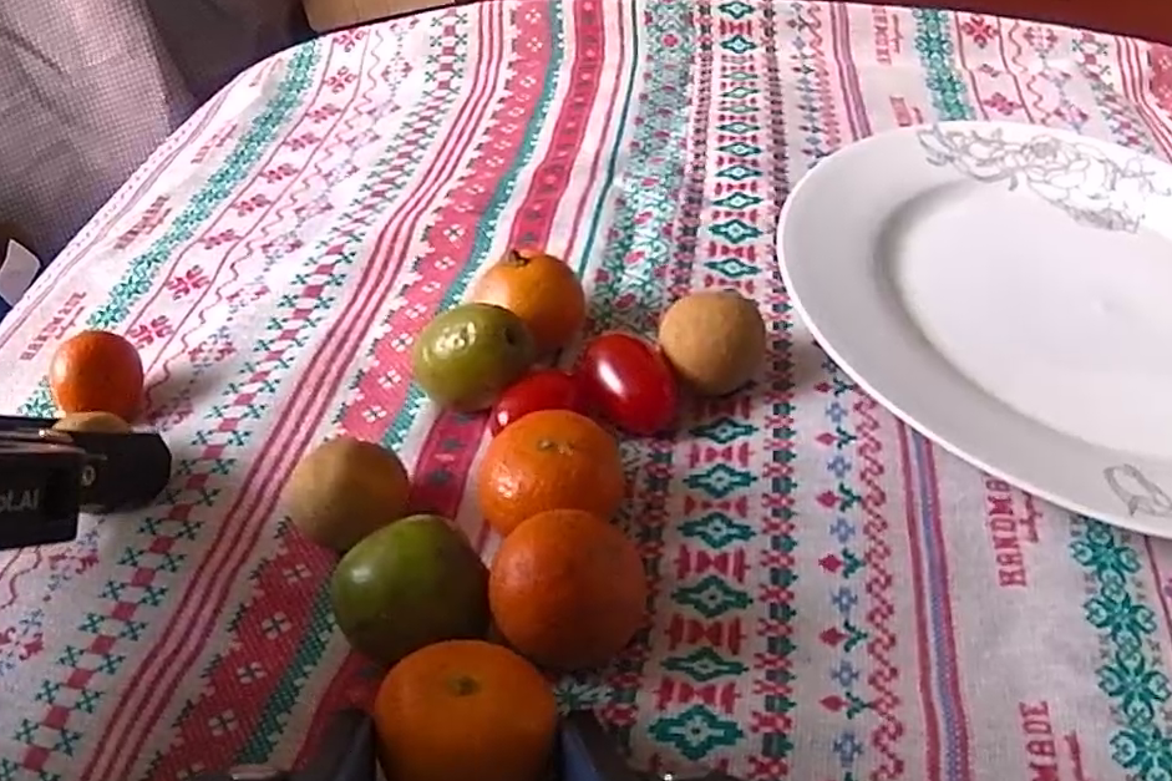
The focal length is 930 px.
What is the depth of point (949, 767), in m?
0.156
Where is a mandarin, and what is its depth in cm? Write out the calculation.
Position in the image: (553, 460)
Edge pixels: (476, 479), (619, 457)
Size in pixels = sqrt((619 - 476)^2 + (479 - 457)^2) = 145 px
True size: about 3.3 cm
Depth = focal length * true size / size in pixels = 930 * 3.3 / 145 = 21.2 cm
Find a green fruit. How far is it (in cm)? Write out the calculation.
Position in the image: (409, 589)
Edge pixels: (334, 609), (484, 565)
Size in pixels = sqrt((484 - 334)^2 + (609 - 565)^2) = 156 px
True size: about 3.3 cm
Depth = focal length * true size / size in pixels = 930 * 3.3 / 156 = 19.7 cm
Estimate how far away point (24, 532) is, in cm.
16.2
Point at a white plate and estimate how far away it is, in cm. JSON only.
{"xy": [1066, 308], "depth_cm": 23.7}
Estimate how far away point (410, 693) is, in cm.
14.6
